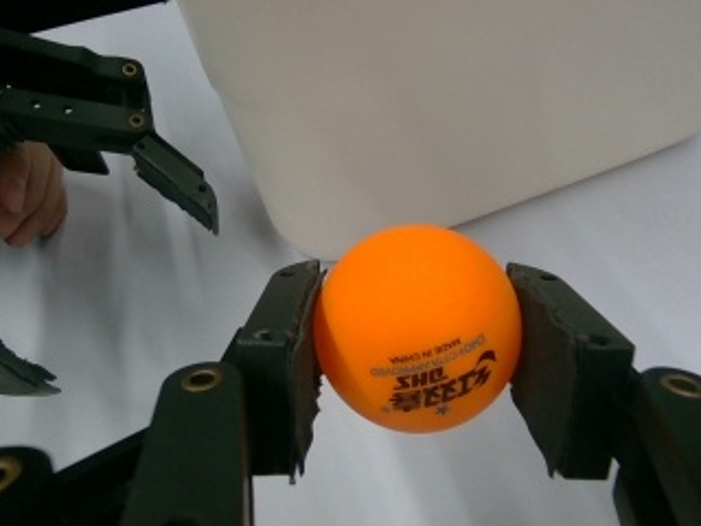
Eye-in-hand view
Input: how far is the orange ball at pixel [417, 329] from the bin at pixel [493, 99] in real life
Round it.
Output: About 13 cm.
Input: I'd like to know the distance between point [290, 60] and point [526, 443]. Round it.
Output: Roughly 16 cm.
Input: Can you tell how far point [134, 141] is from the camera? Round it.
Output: Looks like 18 cm.
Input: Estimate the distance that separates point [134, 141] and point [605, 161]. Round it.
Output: Around 21 cm, point to point.
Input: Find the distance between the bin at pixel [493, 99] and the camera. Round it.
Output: 17 cm, roughly.
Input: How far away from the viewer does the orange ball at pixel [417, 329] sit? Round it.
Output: It's about 7 cm away.
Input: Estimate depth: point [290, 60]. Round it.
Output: 13 cm from the camera.
